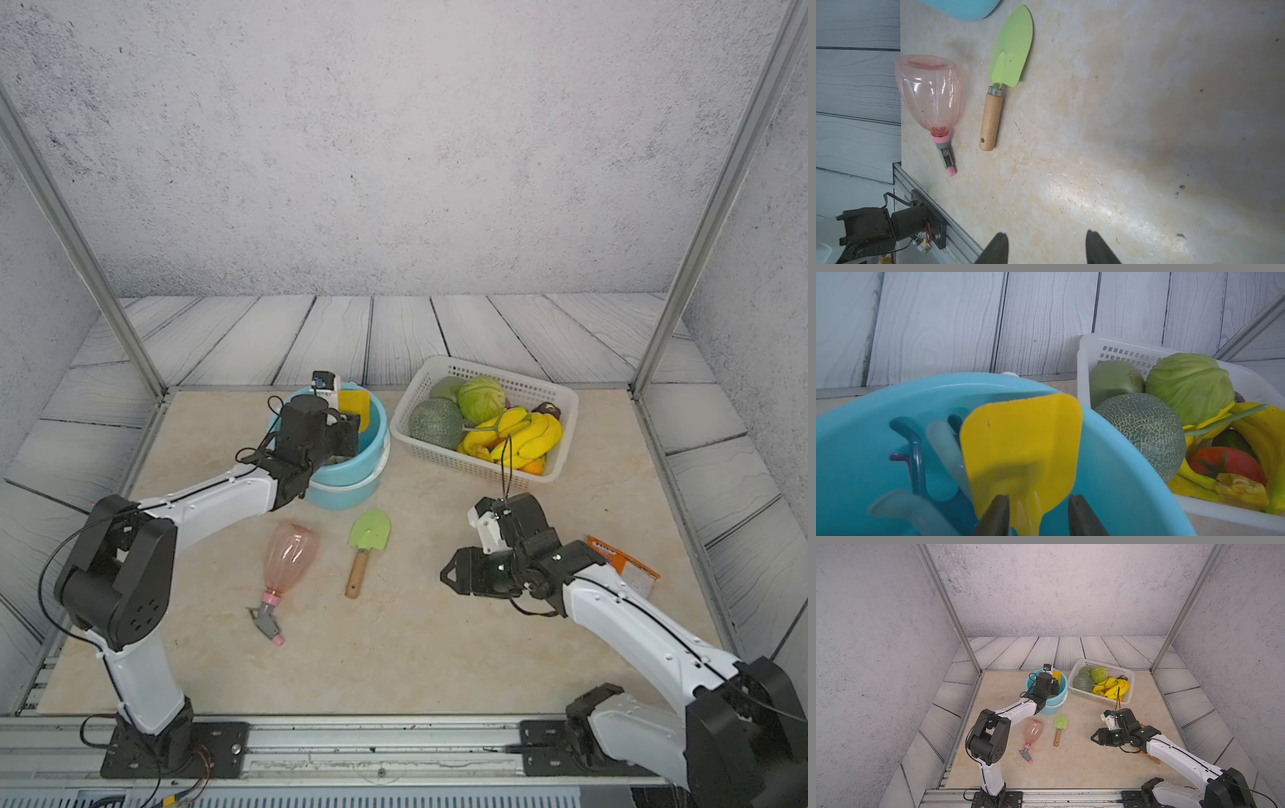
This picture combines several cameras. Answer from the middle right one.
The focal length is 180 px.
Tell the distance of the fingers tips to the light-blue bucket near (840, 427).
10.7 cm.

